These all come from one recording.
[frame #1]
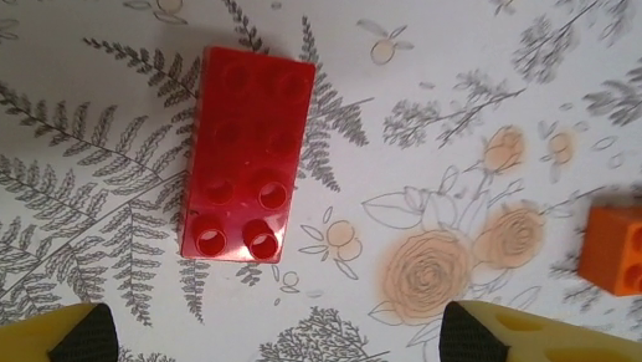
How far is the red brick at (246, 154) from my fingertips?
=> ~5.9 cm
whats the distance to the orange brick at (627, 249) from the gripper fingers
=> ~17.1 cm
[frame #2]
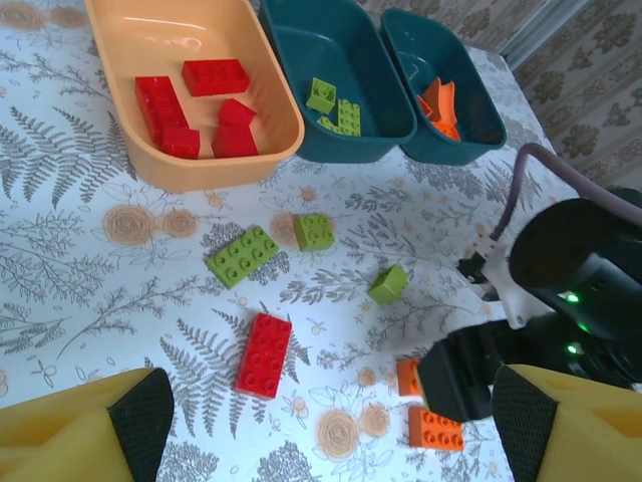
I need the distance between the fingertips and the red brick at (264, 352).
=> ~23.4 cm
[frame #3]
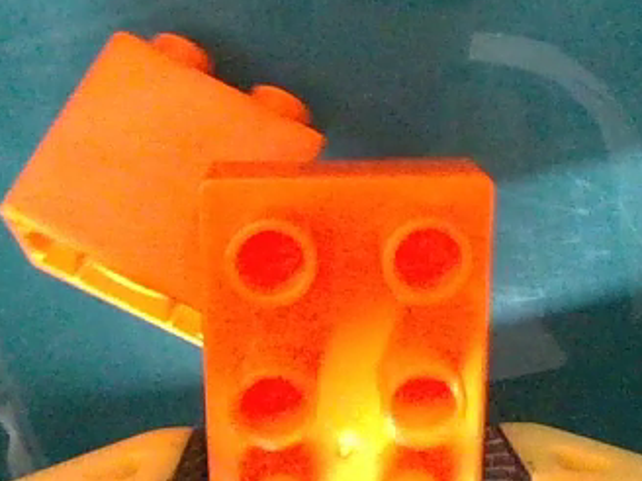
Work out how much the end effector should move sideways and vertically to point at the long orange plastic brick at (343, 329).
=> left: 0.1 cm / up: 2.3 cm
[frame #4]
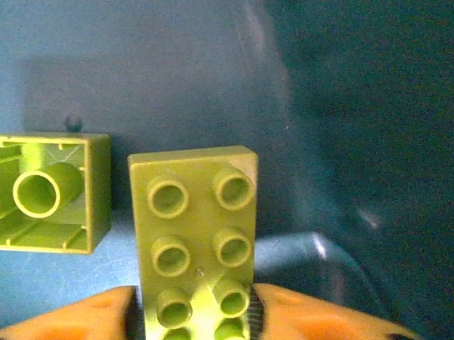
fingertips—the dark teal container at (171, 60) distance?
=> ~7.2 cm
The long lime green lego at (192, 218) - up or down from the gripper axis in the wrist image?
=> up
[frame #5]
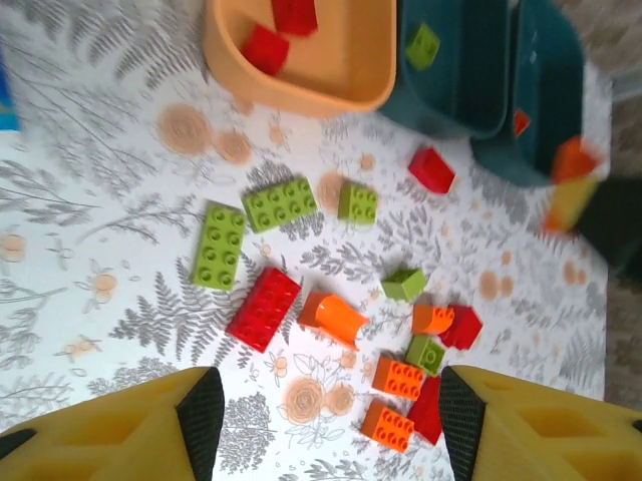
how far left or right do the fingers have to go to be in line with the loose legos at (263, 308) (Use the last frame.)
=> left: 5.1 cm
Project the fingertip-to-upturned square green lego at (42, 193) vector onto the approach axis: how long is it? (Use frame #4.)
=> ~1.4 cm
